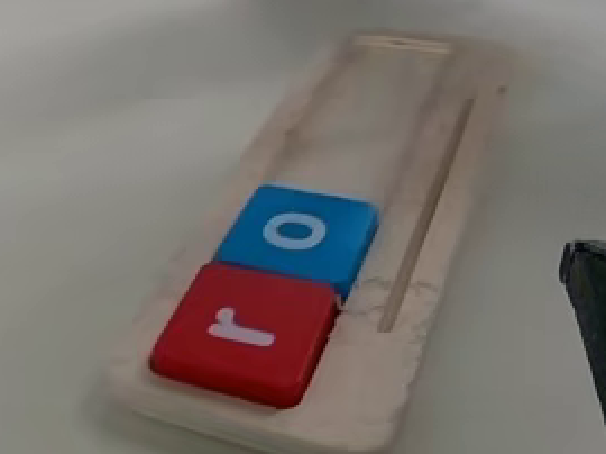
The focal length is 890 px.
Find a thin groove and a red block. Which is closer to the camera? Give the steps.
Thin groove: at (452, 151), depth: about 23.8 cm
Red block: at (245, 336), depth: about 17.5 cm
Depths: 17.5 < 23.8
Answer: red block
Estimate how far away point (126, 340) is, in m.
0.19
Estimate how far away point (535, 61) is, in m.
0.29
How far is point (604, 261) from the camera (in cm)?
9.6
